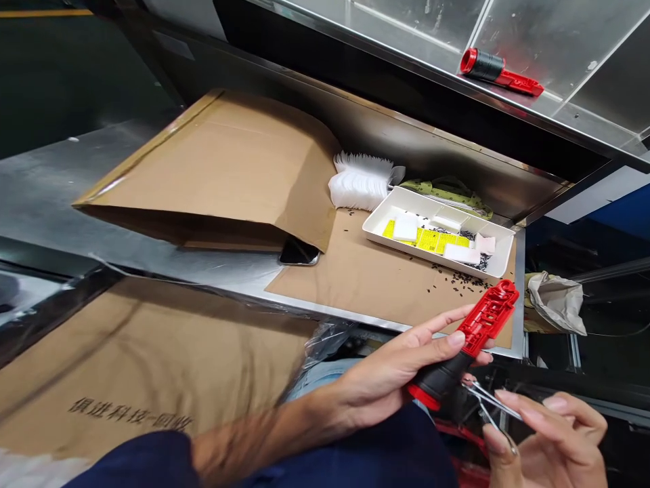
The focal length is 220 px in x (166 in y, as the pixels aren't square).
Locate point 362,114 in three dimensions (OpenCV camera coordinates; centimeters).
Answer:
(9.0, -45.4, 60.5)

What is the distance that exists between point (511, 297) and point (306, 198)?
462mm

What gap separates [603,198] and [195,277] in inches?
41.23

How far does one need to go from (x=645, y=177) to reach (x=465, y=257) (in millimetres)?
535

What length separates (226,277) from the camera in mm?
570

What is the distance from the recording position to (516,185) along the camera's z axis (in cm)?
50.5

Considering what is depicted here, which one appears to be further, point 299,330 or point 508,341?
point 299,330

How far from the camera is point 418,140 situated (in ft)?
1.848

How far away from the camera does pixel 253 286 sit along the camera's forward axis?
549 millimetres

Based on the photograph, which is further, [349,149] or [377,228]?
[349,149]

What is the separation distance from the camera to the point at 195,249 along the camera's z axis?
0.618m

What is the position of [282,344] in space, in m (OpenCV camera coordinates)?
(-0.085, 0.310, 0.622)

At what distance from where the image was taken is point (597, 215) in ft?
1.369

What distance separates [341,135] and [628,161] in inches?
27.37

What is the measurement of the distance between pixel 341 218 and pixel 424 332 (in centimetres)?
48.1

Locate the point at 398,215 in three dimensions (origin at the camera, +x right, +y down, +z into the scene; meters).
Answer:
(0.186, -0.104, 0.602)

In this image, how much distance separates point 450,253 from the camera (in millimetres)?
505

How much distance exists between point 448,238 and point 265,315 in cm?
51.3

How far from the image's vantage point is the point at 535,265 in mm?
1086

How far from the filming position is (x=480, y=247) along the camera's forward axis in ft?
1.639

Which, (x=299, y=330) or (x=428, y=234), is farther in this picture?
(x=299, y=330)
